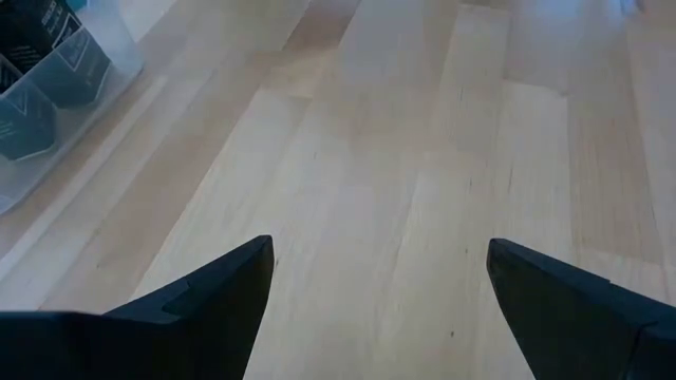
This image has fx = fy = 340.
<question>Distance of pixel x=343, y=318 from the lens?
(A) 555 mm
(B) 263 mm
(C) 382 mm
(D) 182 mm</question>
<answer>D</answer>
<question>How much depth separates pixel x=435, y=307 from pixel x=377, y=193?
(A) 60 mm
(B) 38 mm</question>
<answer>B</answer>
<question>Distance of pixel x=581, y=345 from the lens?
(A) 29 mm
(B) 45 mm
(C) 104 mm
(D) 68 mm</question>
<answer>D</answer>
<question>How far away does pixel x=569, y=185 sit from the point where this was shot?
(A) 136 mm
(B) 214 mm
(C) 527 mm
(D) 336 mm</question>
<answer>B</answer>
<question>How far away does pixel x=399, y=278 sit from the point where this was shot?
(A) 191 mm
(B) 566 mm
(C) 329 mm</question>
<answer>A</answer>
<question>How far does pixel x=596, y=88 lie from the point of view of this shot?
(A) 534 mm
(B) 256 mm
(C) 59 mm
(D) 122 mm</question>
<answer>B</answer>
